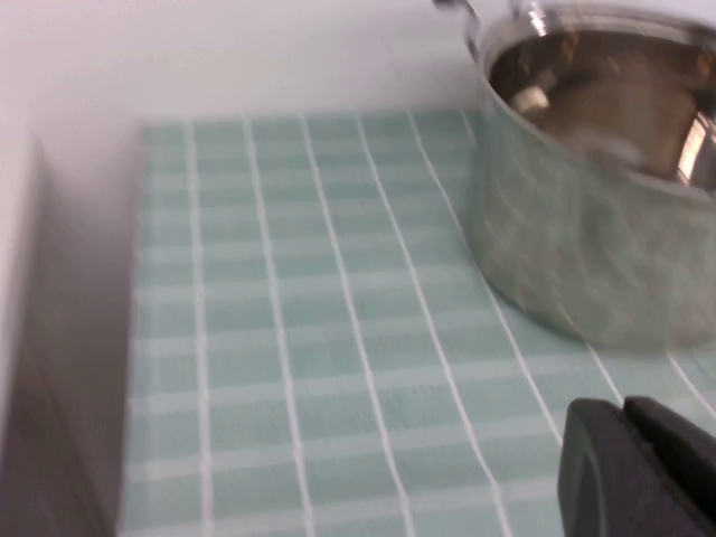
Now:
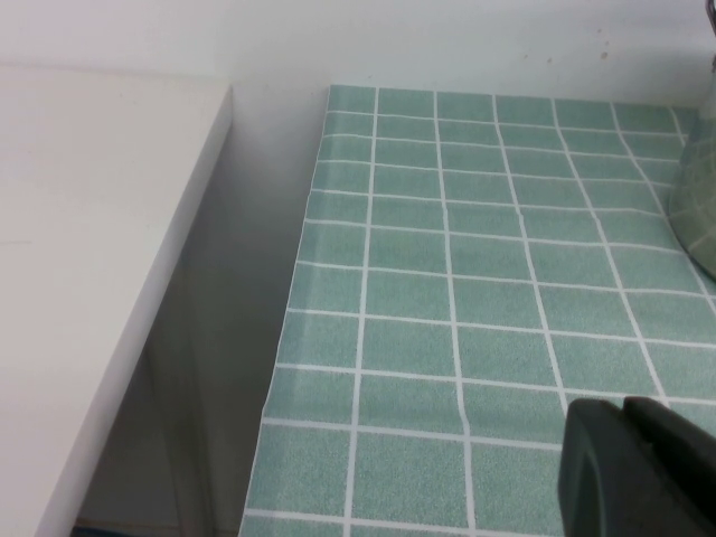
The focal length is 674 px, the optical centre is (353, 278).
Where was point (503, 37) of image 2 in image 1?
[302, 62]
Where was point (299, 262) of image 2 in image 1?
[135, 348]
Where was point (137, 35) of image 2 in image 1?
out of view
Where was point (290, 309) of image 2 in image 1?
[131, 400]
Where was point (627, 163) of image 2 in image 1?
[427, 177]
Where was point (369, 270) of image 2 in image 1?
[203, 339]
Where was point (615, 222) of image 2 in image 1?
[419, 243]
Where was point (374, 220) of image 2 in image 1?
[202, 280]
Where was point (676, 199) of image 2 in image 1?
[468, 218]
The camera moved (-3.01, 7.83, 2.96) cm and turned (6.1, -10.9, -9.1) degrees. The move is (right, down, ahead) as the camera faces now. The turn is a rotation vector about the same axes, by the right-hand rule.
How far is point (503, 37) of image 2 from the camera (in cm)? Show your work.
Match in image 1: (302, 62)
Lens distortion: small
Corrected for the turn = (302, 62) rotated by (-6.1, 10.9, 9.1) degrees = (459, 142)
Parallax in y = 142 − 37 = 105 px
Pixels from centre = 142 − 278 = -136 px
Depth = (focal length × move down − pixels from centre × move ahead) / parallax = (674 × 7.83 − (-136) × 2.96) / 105 = (5277.42 − (-402.56)) / 105 = 5679.98 / 105 = 54.1 cm
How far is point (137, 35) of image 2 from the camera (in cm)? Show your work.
Match in image 1: out of view, so can't triangulate
Depth by eye ≈ 55.0 cm
